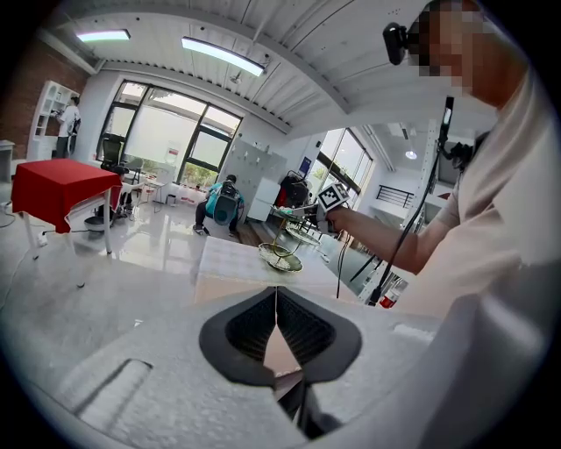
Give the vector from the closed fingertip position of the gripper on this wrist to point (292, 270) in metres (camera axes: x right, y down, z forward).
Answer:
(0.060, 0.169, 0.492)

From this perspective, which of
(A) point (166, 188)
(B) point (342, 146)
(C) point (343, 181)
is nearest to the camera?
(A) point (166, 188)

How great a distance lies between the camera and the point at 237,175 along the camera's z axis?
9.125 ft

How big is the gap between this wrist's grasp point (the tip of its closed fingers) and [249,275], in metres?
0.42

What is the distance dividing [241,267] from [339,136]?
5548 mm

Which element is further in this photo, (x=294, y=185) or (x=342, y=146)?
(x=342, y=146)

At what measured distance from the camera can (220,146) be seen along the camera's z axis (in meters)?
2.98

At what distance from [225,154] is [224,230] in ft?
6.59

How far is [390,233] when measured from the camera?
29.4 centimetres

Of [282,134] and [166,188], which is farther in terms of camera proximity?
[282,134]

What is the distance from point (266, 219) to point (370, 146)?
5169 mm

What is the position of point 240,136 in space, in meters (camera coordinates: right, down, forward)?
(-0.817, -1.916, 2.570)

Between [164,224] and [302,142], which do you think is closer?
[164,224]

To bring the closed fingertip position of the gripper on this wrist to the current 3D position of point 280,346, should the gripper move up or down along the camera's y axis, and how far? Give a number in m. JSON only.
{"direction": "down", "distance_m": 0.255}

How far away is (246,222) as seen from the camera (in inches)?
129.75

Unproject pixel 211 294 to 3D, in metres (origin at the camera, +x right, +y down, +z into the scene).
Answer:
(-0.190, 0.205, 0.333)

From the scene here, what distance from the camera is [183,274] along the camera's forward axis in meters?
1.19

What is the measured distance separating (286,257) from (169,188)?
307.6 centimetres

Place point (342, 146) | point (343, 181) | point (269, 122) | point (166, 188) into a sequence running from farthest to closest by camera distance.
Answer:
1. point (343, 181)
2. point (342, 146)
3. point (269, 122)
4. point (166, 188)

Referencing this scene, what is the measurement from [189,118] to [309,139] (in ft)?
10.85

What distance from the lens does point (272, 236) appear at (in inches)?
110.96

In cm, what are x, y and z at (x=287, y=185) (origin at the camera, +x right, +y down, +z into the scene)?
(26.5, -98.6, 338.2)

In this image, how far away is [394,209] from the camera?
4729 millimetres

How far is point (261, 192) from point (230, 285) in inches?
112.57

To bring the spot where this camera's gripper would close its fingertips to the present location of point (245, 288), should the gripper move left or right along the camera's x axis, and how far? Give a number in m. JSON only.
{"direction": "left", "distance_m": 0.117}

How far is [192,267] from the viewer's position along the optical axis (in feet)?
4.35

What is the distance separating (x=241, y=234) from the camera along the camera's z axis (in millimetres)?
2531
